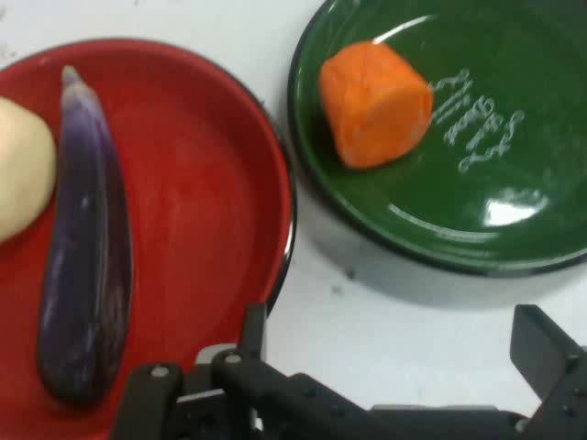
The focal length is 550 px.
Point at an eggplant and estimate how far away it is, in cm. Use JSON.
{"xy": [84, 313], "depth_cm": 28.6}
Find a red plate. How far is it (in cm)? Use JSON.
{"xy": [206, 171], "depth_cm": 34.2}
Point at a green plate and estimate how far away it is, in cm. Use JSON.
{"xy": [488, 197], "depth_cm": 32.1}
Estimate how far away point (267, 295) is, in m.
0.285
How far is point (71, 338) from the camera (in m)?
0.282
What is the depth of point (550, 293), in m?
0.301
